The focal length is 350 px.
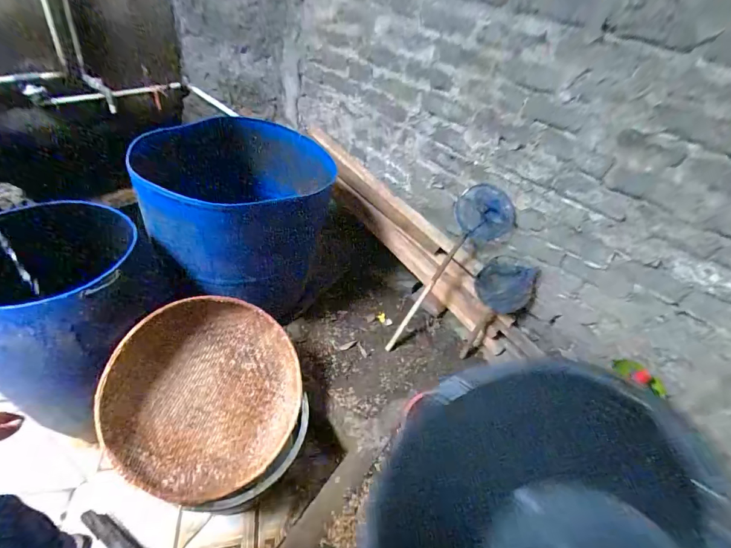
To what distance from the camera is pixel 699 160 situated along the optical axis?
0.95 m

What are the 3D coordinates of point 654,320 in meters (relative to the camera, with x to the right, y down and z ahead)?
(1.015, 0.164, 1.227)

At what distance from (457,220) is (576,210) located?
0.45 meters

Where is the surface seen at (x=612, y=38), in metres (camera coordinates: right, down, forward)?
(0.672, -0.639, 0.949)

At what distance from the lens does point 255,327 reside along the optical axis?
1.18 m

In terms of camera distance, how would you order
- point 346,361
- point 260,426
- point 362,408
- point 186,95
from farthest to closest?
point 186,95 → point 346,361 → point 362,408 → point 260,426

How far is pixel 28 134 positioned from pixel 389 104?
150.1cm

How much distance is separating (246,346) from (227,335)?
73 mm

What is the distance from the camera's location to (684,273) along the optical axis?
1.10m

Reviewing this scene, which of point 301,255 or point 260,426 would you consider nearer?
point 260,426

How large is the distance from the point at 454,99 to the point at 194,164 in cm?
106.1

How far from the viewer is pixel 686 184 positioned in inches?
39.14

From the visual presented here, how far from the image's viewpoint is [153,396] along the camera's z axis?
97.7 cm

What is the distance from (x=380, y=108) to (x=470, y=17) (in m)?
0.46

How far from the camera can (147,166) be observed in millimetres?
1487

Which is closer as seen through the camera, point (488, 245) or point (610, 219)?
point (610, 219)

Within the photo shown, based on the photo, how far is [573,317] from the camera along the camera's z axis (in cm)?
140.7

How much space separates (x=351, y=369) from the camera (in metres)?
1.44

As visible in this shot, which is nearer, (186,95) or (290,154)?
(290,154)

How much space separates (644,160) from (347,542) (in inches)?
55.76

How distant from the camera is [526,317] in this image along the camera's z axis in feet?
4.93

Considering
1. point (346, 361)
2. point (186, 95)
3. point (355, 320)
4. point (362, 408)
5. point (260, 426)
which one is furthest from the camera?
point (186, 95)

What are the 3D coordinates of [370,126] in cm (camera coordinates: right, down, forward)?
(2.0, -66.0, 156.2)
